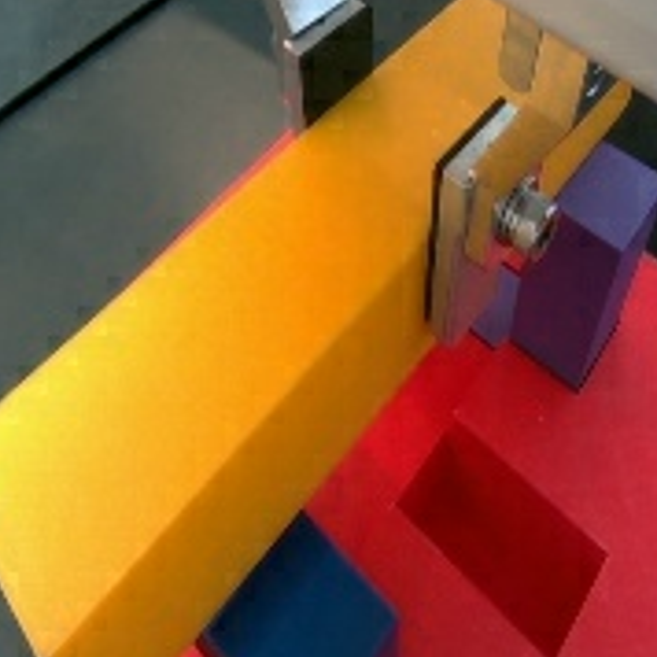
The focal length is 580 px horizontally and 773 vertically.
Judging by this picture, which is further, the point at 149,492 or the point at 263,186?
the point at 263,186

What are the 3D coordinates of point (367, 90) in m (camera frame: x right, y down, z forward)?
(0.010, -0.043, 0.141)

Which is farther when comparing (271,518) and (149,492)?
(271,518)

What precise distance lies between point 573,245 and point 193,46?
0.34 m

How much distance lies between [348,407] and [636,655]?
112mm

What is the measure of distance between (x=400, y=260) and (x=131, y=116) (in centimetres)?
33.4

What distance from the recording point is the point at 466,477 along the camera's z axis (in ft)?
0.72

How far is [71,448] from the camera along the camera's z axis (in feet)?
0.33

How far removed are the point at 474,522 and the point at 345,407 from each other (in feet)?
0.42

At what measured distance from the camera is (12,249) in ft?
1.15

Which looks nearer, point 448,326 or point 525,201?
point 525,201

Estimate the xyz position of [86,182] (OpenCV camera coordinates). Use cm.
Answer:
(-15.1, -6.8, 37.2)

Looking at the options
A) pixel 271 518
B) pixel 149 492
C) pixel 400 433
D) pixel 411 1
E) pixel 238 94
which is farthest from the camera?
pixel 238 94

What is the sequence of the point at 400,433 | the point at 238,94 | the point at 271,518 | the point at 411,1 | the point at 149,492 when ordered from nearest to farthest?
the point at 149,492 < the point at 271,518 < the point at 400,433 < the point at 411,1 < the point at 238,94

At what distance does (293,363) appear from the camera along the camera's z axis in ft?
0.34

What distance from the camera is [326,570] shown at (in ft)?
0.42

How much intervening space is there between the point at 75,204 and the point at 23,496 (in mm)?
297

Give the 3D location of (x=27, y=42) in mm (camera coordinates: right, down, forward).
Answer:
(-209, -149, 418)

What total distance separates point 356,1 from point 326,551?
9.5 cm

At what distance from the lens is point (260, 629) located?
0.12 metres

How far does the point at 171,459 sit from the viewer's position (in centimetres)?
9.7

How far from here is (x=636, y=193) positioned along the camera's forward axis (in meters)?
0.17

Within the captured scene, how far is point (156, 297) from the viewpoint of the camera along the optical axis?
11.4 centimetres
